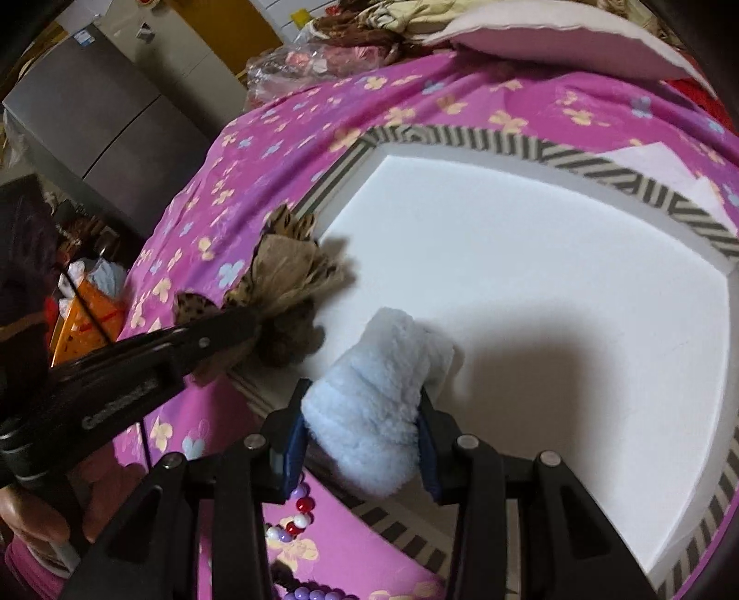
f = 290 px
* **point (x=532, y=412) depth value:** 4.3 in
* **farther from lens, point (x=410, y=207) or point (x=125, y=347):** point (x=410, y=207)
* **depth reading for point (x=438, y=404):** 5.2 in
